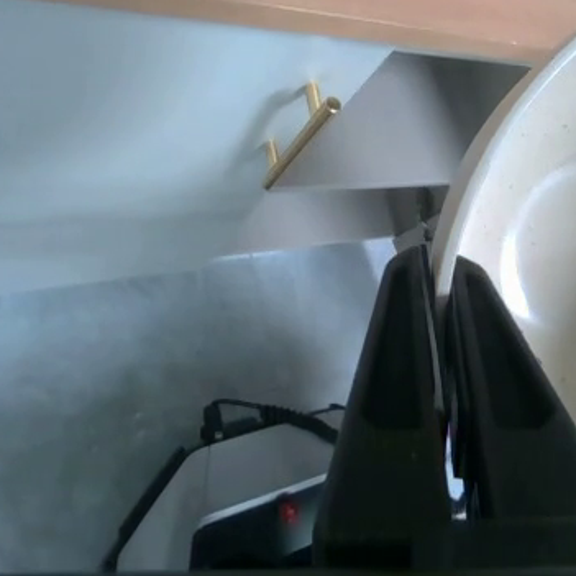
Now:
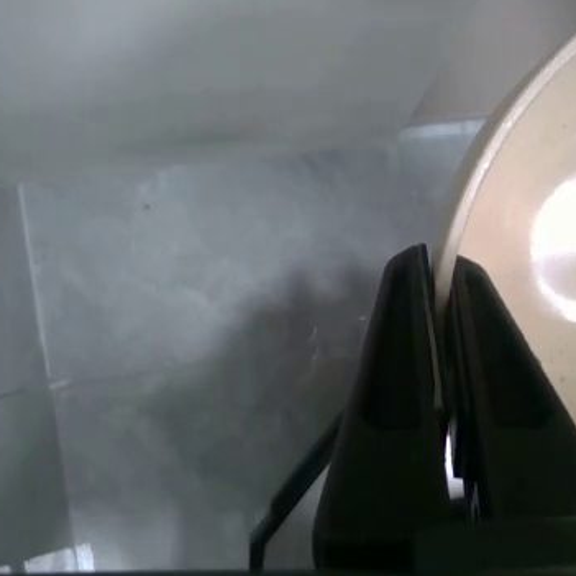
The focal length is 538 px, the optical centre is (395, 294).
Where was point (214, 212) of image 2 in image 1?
[52, 323]
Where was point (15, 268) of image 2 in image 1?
out of view
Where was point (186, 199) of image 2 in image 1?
[27, 314]
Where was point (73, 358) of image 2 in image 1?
out of view
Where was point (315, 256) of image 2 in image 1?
[140, 354]
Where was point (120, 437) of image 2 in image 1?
out of view
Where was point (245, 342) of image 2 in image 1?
[79, 426]
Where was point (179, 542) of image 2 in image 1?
out of view
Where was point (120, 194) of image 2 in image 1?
out of view
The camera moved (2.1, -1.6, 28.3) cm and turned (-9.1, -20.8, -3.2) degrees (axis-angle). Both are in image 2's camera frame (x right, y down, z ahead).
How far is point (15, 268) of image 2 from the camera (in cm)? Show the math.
Same point in image 1: out of view, so can't triangulate
Depth ≈ 57.8 cm
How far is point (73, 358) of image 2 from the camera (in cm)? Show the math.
Same point in image 1: out of view, so can't triangulate
Depth ≈ 61.0 cm
